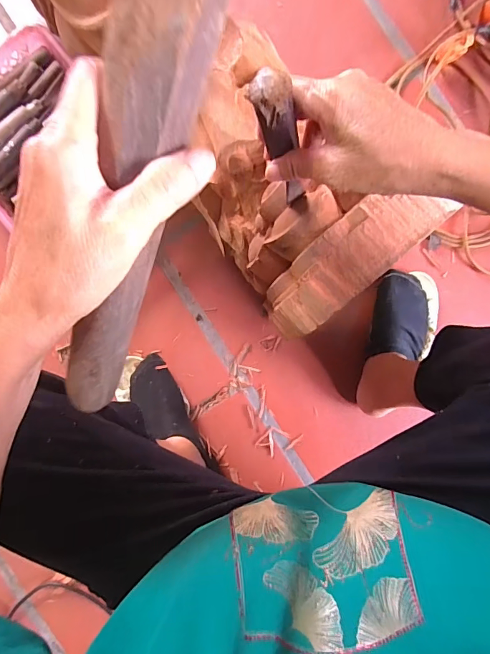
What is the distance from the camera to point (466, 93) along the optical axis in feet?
2.31

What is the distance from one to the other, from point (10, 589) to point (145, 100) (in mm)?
796

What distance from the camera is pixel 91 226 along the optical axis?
7.49 inches

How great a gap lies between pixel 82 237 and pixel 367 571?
258mm

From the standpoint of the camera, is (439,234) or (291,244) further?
(439,234)

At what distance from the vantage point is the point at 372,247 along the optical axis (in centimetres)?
39.9

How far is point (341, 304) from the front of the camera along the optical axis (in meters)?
0.40

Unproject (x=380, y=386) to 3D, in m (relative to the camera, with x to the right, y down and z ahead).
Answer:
(0.196, 0.089, 0.601)

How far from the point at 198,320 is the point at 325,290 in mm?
329

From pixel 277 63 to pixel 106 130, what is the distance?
14.48 inches

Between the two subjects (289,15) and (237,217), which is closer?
(237,217)

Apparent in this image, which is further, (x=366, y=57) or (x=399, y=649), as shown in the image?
(x=366, y=57)

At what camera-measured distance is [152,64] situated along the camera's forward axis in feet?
0.62

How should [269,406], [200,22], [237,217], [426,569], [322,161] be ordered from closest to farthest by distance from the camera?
[200,22]
[426,569]
[322,161]
[237,217]
[269,406]

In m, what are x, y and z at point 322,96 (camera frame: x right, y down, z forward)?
(0.049, -0.147, 0.279)

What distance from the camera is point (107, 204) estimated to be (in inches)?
7.71

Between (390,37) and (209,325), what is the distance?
21.39 inches

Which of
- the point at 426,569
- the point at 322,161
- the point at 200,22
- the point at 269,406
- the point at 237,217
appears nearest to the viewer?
the point at 200,22

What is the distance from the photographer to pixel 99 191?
0.20 metres

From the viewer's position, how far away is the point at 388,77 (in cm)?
70.8

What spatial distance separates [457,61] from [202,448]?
2.389 feet

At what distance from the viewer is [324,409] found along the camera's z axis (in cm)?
67.7

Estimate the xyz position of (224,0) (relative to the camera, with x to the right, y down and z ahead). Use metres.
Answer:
(-0.009, -0.141, 0.190)
